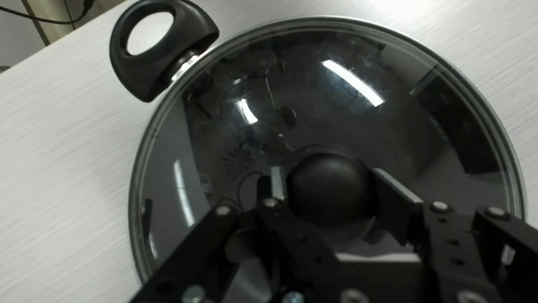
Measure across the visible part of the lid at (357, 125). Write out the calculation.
True size: about 24.4 cm
Opposite edges: (135, 163), (487, 104)
Apparent size = sqrt((487 - 135)^2 + (163 - 104)^2) = 357 px
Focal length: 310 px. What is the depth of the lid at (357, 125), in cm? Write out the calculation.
Distance from the camera = focal length * true size / apparent size = 310 * 24.4 / 357 = 21.2 cm
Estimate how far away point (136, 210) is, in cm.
21.4
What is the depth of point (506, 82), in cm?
32.4
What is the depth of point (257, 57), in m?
0.227
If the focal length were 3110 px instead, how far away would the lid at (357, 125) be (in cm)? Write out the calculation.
Distance from the camera = focal length * true size / apparent size = 3110 * 24.4 / 357 = 212.6 cm
